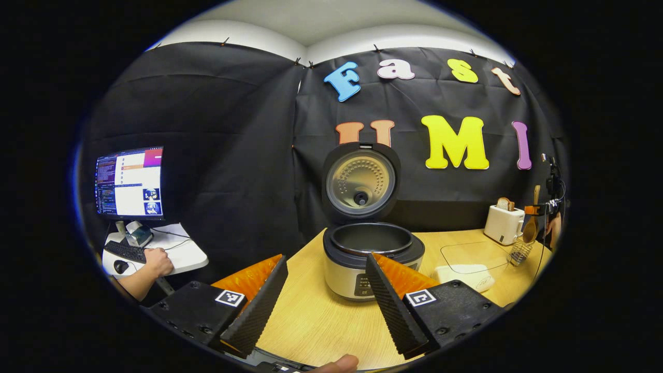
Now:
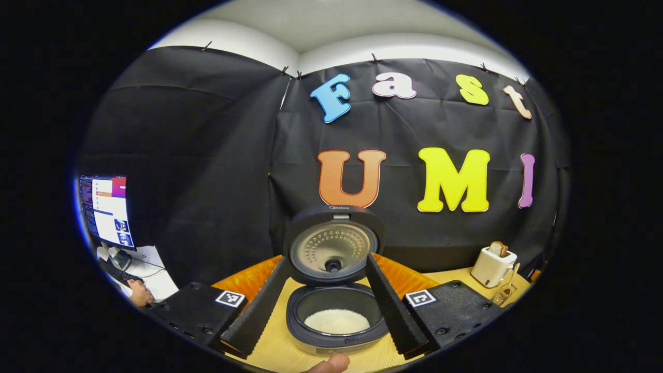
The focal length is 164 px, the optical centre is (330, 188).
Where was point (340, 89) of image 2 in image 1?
[349, 74]
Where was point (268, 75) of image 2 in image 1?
[284, 65]
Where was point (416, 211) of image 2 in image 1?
[425, 168]
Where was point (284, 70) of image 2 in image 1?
[297, 61]
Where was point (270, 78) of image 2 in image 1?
[286, 67]
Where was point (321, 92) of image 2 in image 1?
[334, 77]
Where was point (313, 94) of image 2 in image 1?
[326, 79]
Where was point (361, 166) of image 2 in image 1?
[374, 132]
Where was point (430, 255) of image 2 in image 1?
[442, 210]
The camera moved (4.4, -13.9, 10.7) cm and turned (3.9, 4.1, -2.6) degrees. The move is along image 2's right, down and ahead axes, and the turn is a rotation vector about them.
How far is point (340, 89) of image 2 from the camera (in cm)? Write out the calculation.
In image 1: (349, 74)
Lens distortion: too large to triangulate
Depth: about 73.5 cm
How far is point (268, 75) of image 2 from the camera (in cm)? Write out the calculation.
In image 1: (284, 65)
Lens distortion: too large to triangulate
Depth: about 73.7 cm
